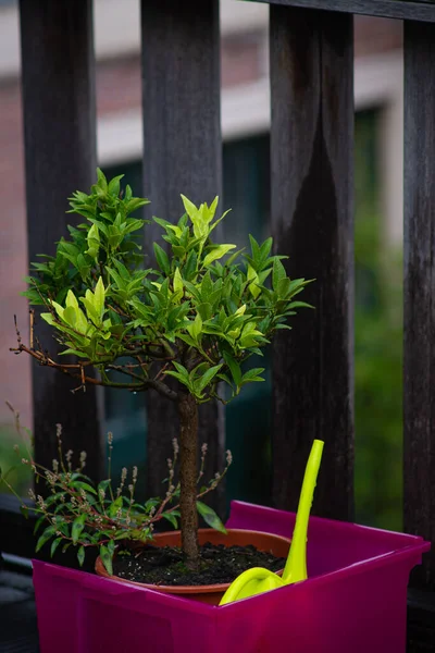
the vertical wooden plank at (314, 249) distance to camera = 1.9 m.
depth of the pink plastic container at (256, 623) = 1.5 m.
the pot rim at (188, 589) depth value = 1.6 m.
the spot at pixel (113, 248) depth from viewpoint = 1.6 m.
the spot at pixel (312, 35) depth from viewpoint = 1.8 m.
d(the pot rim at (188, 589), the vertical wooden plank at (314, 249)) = 0.5 m.
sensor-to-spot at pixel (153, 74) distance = 1.9 m.
